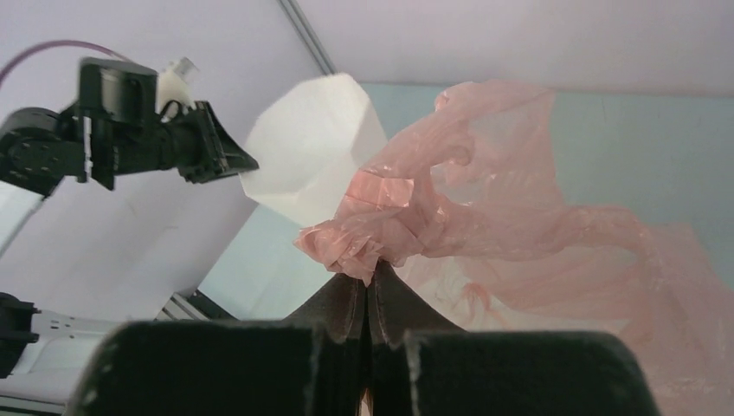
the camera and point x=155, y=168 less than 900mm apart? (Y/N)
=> Y
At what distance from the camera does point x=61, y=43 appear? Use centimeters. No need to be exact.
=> The camera is 64cm from point x=61, y=43.
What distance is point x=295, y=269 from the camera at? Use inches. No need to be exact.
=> About 31in.
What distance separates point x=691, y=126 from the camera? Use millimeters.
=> The camera is 591mm from point x=691, y=126.
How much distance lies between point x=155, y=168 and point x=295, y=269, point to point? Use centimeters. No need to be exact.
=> 40cm or so.
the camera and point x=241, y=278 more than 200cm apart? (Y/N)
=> N
